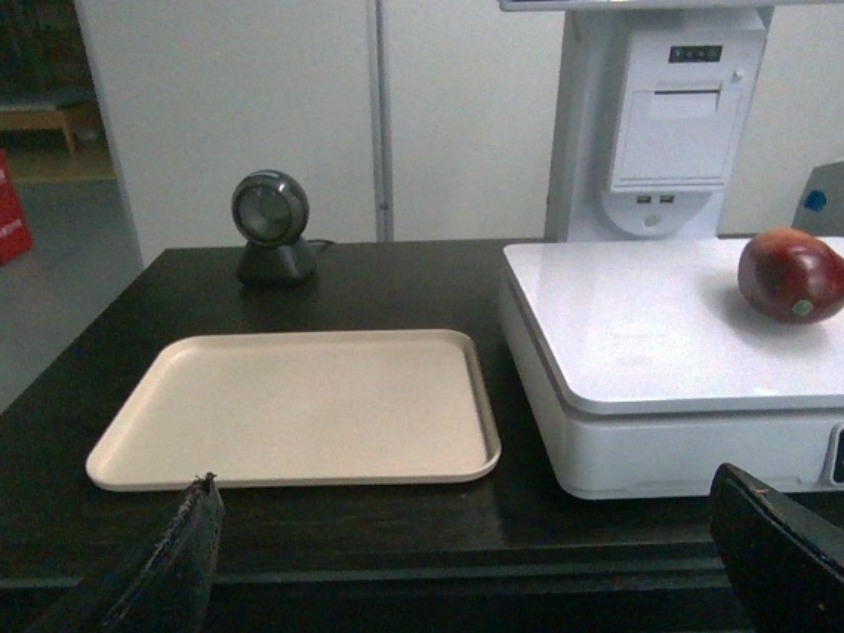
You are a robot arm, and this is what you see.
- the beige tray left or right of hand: Left.
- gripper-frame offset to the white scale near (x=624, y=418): 5 inches to the right, then 5 inches down, then 9 inches forward.
